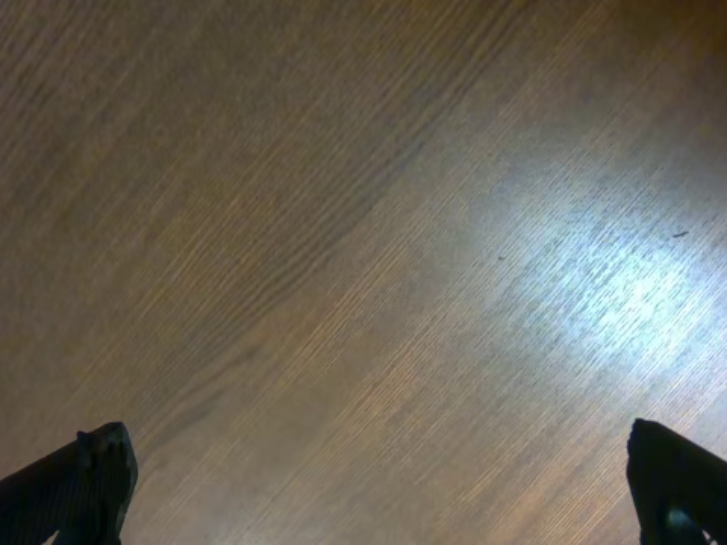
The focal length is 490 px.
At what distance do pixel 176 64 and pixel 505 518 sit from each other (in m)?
0.366

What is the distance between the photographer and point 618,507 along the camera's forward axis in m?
0.366

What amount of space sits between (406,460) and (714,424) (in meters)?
0.233

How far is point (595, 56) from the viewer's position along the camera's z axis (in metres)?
0.287

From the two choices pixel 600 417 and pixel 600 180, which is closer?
pixel 600 180

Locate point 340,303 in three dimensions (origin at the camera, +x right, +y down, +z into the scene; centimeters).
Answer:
(-1.4, 1.9, 30.3)

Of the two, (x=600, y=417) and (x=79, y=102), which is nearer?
(x=79, y=102)

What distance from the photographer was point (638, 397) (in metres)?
0.345

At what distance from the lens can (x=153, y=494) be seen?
0.317 m

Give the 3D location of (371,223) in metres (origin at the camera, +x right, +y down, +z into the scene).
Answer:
(0.005, -0.029, 0.294)

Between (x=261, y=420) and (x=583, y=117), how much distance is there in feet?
0.902

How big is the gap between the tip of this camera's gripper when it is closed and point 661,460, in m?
0.051

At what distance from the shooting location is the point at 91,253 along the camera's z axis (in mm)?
279

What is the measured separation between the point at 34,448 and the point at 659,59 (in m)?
0.449

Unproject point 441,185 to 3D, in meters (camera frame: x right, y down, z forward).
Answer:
(0.047, -0.052, 0.294)

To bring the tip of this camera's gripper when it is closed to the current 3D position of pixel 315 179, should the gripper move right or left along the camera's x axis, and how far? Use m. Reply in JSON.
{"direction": "left", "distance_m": 0.029}

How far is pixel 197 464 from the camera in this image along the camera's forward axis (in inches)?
12.45

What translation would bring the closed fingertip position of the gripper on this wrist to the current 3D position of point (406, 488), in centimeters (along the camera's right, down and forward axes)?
(2.9, 11.5, 24.4)

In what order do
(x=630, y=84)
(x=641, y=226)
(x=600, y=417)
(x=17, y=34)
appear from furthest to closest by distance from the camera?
(x=600, y=417)
(x=641, y=226)
(x=630, y=84)
(x=17, y=34)

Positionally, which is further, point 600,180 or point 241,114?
point 600,180

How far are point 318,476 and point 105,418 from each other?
13.9cm

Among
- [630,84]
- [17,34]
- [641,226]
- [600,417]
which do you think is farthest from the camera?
[600,417]

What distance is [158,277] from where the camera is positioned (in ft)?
0.940

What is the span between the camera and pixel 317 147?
0.281 meters

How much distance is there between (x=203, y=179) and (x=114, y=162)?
0.048m

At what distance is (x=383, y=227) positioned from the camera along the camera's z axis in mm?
296

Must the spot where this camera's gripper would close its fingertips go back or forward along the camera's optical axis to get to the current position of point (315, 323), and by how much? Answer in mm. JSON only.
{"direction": "forward", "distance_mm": 209}
